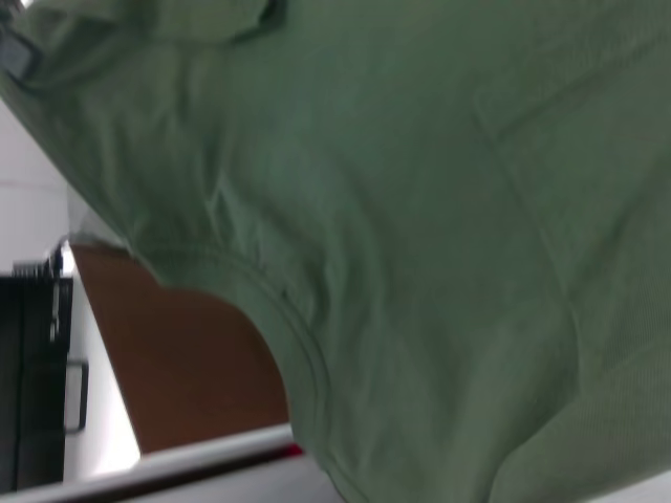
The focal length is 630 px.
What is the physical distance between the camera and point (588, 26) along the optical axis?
215 mm

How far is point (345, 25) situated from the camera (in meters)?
0.294

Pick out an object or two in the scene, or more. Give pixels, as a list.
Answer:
- curved hem (298, 362)
- shirt (419, 230)
